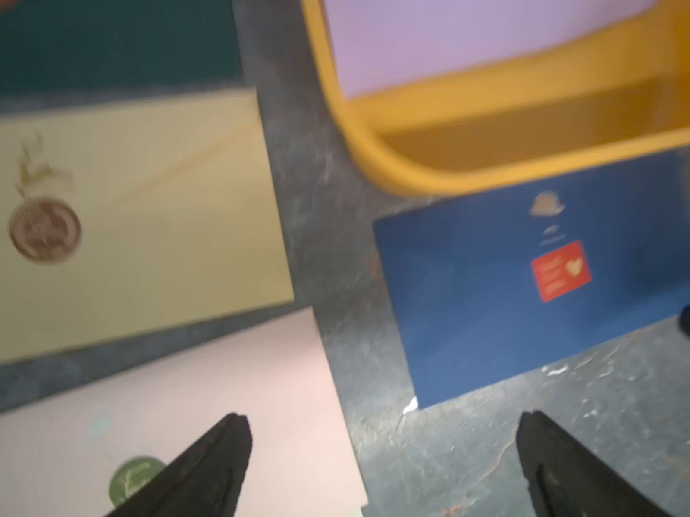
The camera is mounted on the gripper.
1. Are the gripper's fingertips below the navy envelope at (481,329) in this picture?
yes
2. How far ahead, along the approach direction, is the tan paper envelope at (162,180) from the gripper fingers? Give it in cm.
9
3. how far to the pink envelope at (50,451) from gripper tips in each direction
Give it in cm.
17 left / 6 down / 3 forward
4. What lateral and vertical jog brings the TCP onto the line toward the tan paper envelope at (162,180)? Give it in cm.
12 left / 5 up
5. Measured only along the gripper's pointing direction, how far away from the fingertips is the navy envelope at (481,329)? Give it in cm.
8
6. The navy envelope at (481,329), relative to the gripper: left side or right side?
right
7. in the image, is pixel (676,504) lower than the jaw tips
yes
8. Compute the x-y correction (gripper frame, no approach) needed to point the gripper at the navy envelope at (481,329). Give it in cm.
6 right / 3 down
